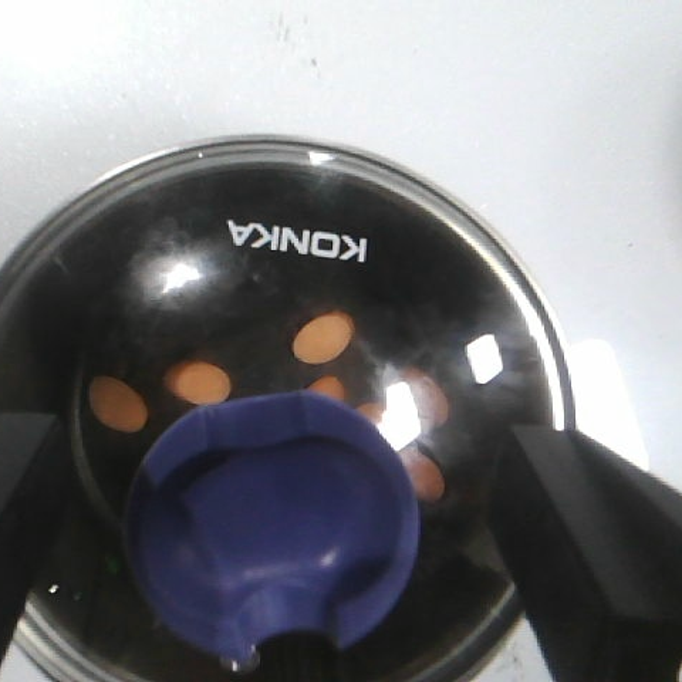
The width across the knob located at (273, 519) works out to 6 cm.
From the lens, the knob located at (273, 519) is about 15 cm away.
